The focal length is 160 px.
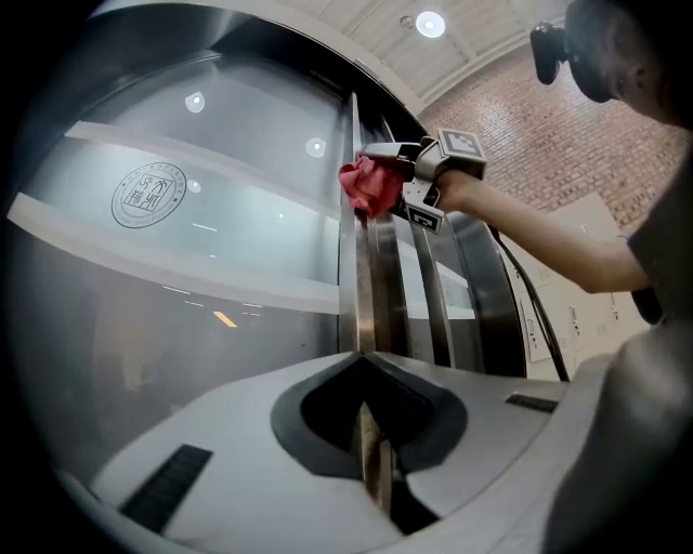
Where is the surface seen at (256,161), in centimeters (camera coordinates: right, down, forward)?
(-19.0, -22.0, 25.4)

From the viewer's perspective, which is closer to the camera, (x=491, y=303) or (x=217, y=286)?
(x=217, y=286)

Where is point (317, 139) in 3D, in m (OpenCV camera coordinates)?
(-0.106, -0.409, 0.404)

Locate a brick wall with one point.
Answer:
(541, 131)

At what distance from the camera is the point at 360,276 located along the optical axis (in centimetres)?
19.9

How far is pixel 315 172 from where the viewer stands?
348mm

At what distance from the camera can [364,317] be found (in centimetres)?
17.8

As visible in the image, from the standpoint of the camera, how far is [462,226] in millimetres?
1002

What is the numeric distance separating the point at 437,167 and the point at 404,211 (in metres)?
0.089

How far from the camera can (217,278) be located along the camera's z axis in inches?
6.82

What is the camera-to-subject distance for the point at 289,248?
25.2cm

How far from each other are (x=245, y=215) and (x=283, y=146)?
228 millimetres

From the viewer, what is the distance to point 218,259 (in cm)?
18.0

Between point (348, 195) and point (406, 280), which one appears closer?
point (348, 195)

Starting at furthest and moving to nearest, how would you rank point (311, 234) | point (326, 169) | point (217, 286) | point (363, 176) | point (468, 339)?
point (468, 339) → point (326, 169) → point (311, 234) → point (363, 176) → point (217, 286)

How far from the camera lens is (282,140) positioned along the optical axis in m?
0.313

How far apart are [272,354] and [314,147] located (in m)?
0.493

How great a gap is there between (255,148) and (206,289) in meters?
0.298
